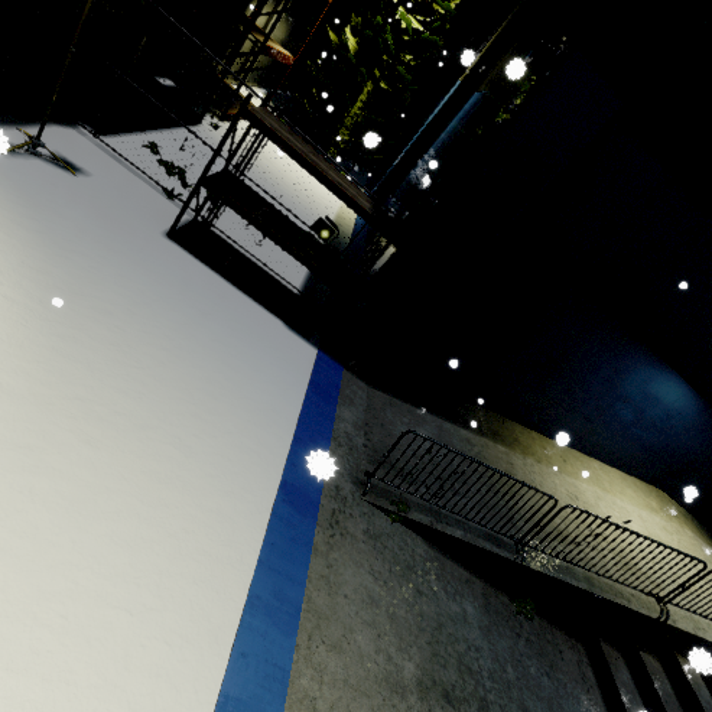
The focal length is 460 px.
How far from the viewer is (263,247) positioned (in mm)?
8732

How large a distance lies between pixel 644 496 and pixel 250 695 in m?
8.55

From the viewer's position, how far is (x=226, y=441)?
4.57m

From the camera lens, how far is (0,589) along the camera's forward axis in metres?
2.59

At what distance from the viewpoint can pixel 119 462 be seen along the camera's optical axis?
3642 mm

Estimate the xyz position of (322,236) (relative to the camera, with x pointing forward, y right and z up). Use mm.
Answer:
(6981, -506, 1786)

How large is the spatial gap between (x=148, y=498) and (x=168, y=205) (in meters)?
5.30

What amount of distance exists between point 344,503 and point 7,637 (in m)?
3.17

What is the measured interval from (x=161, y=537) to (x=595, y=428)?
811 centimetres

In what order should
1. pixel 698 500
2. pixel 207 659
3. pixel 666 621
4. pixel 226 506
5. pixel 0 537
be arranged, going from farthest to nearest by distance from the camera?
pixel 698 500, pixel 666 621, pixel 226 506, pixel 207 659, pixel 0 537

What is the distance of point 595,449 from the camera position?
9088mm

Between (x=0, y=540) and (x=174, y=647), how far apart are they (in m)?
1.28

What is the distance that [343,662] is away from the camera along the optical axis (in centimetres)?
370

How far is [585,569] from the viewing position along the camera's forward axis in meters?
5.92

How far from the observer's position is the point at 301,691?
10.8 ft

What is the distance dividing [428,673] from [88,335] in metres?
4.48

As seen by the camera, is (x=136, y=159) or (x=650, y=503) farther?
(x=650, y=503)

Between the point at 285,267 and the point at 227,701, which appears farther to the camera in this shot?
the point at 285,267

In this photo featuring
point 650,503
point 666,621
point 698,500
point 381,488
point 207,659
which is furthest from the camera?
point 698,500

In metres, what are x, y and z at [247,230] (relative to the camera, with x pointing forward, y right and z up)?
(8.80, -2.06, 2.37)

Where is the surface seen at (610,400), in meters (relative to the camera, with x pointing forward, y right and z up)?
(8.54, 4.65, -0.84)

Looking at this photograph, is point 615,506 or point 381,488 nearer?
point 381,488

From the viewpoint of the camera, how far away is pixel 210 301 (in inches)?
244
